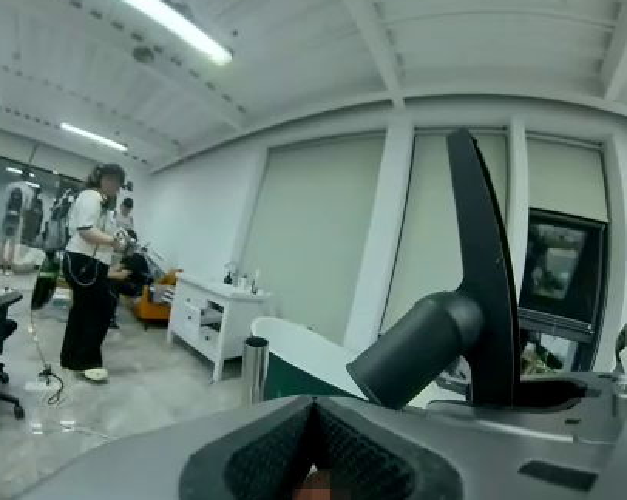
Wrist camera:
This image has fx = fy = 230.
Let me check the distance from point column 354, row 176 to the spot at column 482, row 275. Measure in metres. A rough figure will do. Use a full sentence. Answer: Going straight from point column 354, row 176 to the spot at column 482, row 275 covers 2.3 m.
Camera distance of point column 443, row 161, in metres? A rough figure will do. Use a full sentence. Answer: Point column 443, row 161 has a depth from the camera of 1.8 m.
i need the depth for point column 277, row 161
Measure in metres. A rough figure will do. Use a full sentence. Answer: In this image, the depth of point column 277, row 161 is roughly 2.9 m.
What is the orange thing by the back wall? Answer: A seat, like an armchair or sofa
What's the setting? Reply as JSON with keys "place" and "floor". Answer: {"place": "indoor room", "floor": "shiny grey tiles"}
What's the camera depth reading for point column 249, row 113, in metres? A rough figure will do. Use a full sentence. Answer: Point column 249, row 113 has a depth from the camera of 2.8 m.
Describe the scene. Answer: A wide-angle view shows a bright indoor room with white walls, a shiny grey floor and pale blinds over the windows. A dark object with a thick cylindrical part and a long flat part stands in front of the gripper, with a white cabinet and a tub-like basin behind. On the left, a person in a white top and black trousers stands with a backpack on, and other people are further back.
